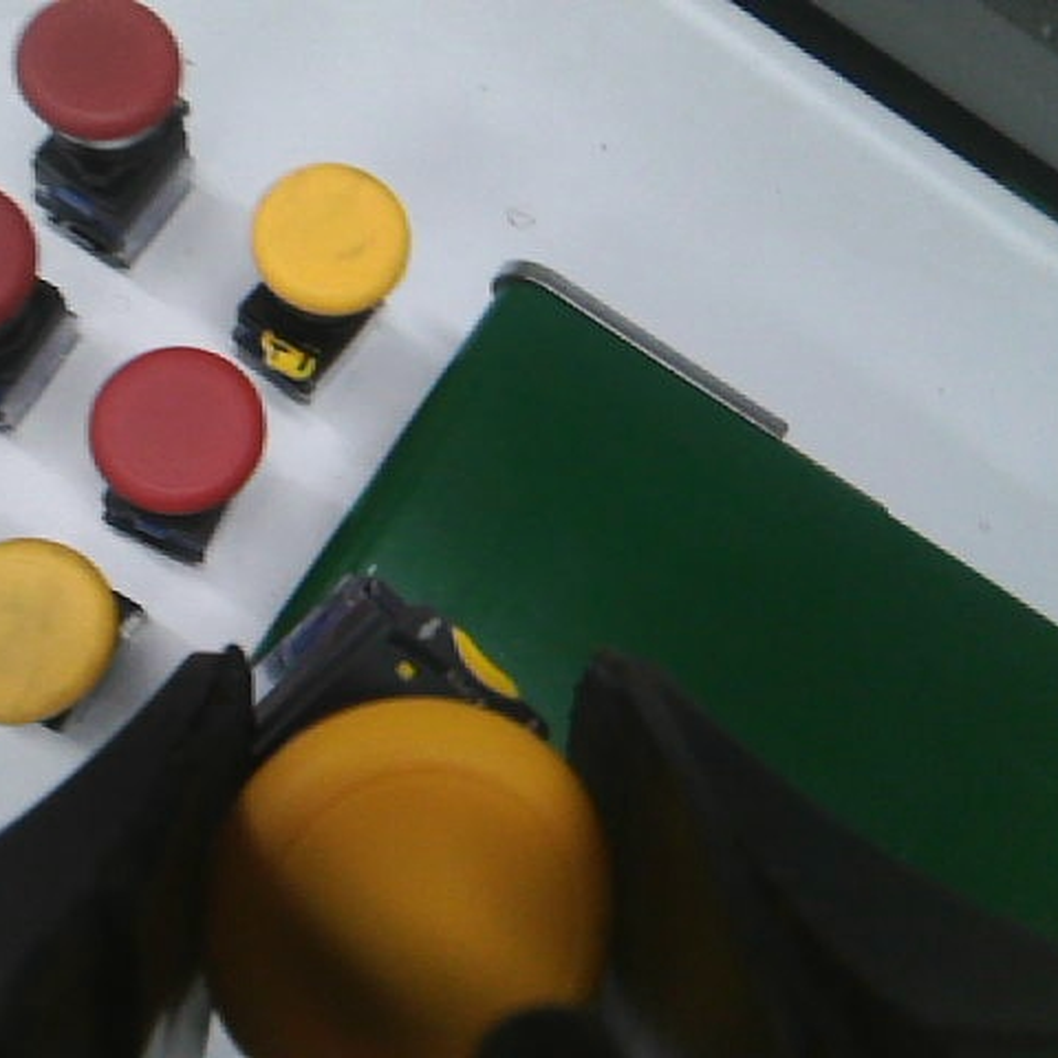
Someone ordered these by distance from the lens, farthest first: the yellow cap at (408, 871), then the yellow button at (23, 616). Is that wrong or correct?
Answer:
Wrong.
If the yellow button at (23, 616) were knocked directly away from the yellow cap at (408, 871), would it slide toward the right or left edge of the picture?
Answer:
Left.
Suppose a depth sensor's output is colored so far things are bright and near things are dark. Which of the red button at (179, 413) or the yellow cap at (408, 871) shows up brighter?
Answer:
The red button.
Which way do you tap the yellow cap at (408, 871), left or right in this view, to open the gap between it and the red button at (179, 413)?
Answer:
Right.
